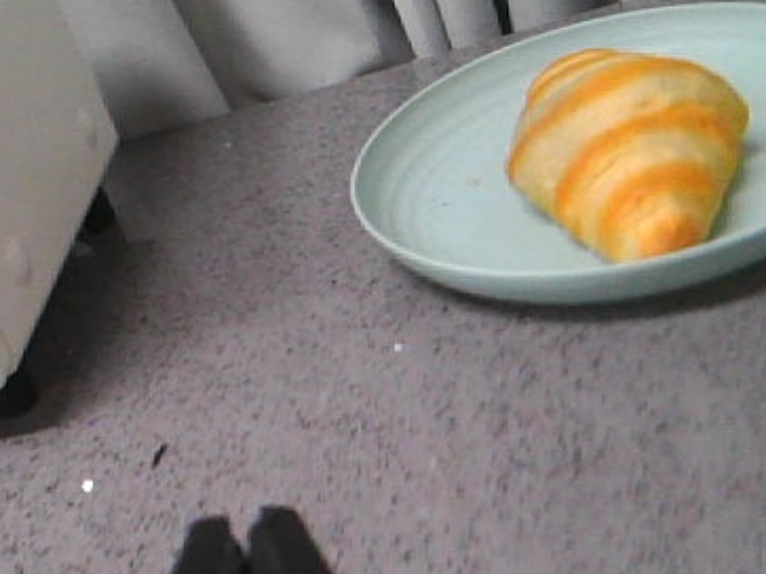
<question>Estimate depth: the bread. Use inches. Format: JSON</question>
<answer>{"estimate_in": 13.8}</answer>
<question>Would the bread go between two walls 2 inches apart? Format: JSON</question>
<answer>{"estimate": false}</answer>
